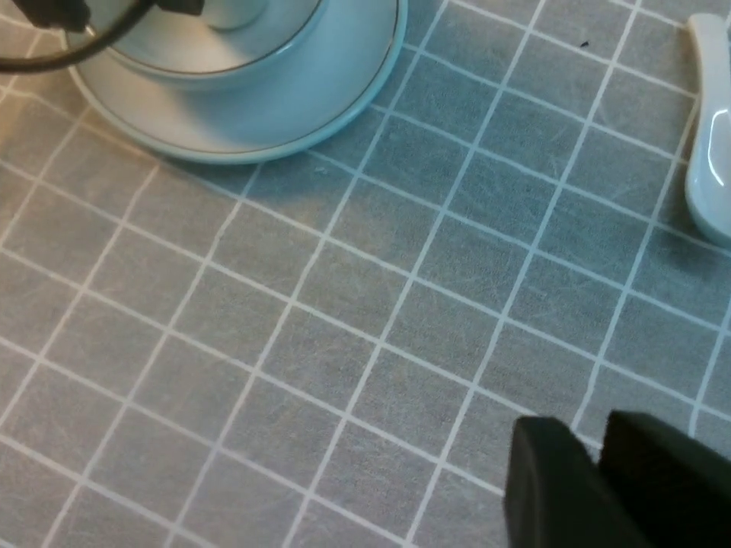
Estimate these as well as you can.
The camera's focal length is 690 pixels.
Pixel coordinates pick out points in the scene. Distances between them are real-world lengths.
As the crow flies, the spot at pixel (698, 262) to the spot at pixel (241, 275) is 0.230 metres.
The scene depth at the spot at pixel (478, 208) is 0.362 metres.
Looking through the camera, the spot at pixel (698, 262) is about 0.359 metres away.
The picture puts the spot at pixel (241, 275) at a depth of 0.346 metres.
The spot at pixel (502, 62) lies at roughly 0.387 metres from the camera.
